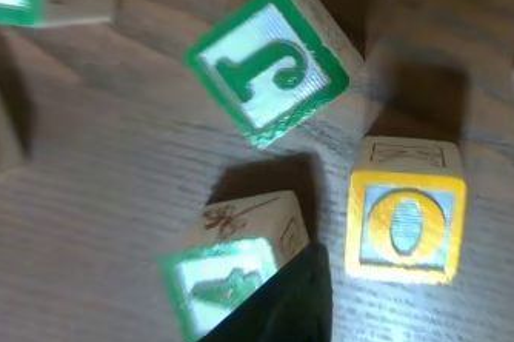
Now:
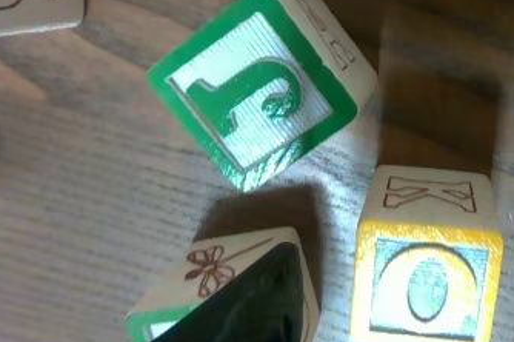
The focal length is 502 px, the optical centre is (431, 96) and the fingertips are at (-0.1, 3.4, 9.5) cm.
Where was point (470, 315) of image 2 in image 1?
[440, 248]
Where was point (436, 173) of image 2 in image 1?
[412, 141]
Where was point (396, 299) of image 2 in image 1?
[381, 237]
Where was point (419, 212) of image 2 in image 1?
[398, 166]
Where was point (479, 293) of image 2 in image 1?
[447, 229]
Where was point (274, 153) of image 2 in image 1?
[283, 116]
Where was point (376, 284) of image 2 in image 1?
[364, 223]
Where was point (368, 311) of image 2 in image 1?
[358, 248]
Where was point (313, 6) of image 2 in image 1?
[312, 1]
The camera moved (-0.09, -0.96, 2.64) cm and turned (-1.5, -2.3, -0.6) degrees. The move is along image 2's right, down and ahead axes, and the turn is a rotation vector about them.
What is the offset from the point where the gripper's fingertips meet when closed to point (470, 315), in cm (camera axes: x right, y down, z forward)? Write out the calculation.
Same point in image 1: (440, 248)
Lens distortion: small
Without the rotation = (440, 248) rotated by (1.5, 2.3, 0.6) degrees = (459, 234)
Disparity in y = 234 - 315 = -81 px
Pixels from centre = 234 - 96 = 138 px
Depth = (focal length * move down - pixels from centre * move ahead) / disparity = (502 * (-0.96) - 138 * 2.64) / (-81) = (-481.92 - 364.32) / (-81) = -846.24 / (-81) = 10.4 cm
Right of the camera = (x - centre x) * depth / focal length = (470 - 431) * 10.4 / 502 = 0.8 cm
Down from the camera = (y - centre y) * depth / focal length = (315 - 96) * 10.4 / 502 = 4.5 cm
From the fingertips = (right, down, depth) - fingertips = (0.8, 4.5, 10.4) - (-0.1, 3.4, 9.5) = (0.9, 1.1, 0.9) cm
Would the fingertips close on that exact spot? maybe
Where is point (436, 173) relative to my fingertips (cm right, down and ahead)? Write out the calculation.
Same point in image 1: (412, 141)
Lens distortion: small
Without the rotation = (412, 141) rotated by (1.5, 2.3, 0.6) degrees = (432, 128)
Disparity in y = 128 - 173 = -45 px
Pixels from centre = 128 - 96 = 32 px
Depth = (focal length * move down - pixels from centre * move ahead) / disparity = (502 * (-0.96) - 32 * 2.64) / (-45) = (-481.92 - 84.48) / (-45) = -566.4 / (-45) = 12.6 cm
Right of the camera = (x - centre x) * depth / focal length = (436 - 431) * 12.6 / 502 = 0.1 cm
Down from the camera = (y - centre y) * depth / focal length = (173 - 96) * 12.6 / 502 = 1.9 cm
From the fingertips = (right, down, depth) - fingertips = (0.1, 1.9, 12.6) - (-0.1, 3.4, 9.5) = (0.2, -1.5, 3.1) cm
Would the fingertips close on that exact spot? no
